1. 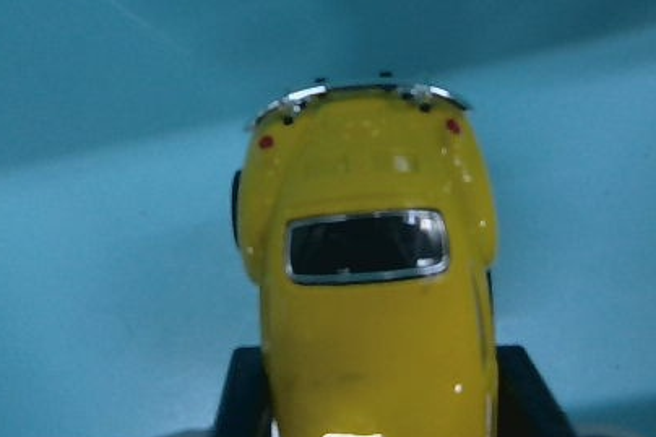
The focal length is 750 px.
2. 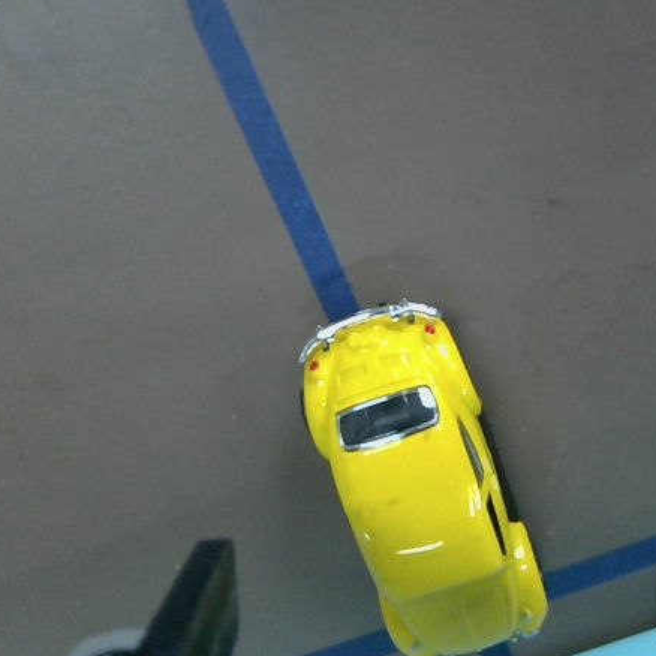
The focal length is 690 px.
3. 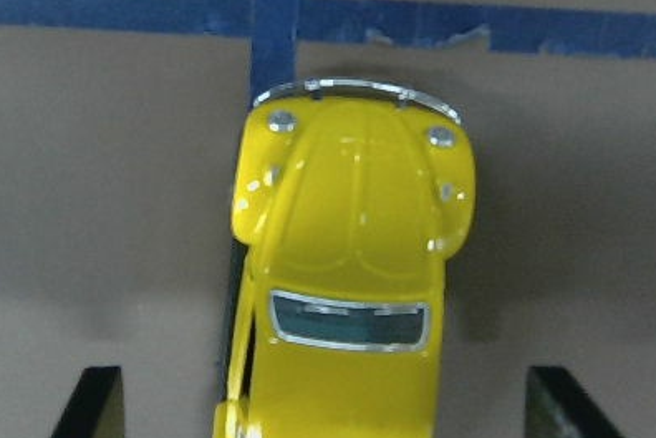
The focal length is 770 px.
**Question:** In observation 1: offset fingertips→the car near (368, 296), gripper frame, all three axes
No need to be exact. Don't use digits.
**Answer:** zero centimetres left; three centimetres up; three centimetres back

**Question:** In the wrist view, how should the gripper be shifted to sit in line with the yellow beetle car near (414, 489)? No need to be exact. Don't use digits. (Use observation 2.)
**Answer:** one centimetre left; one centimetre up

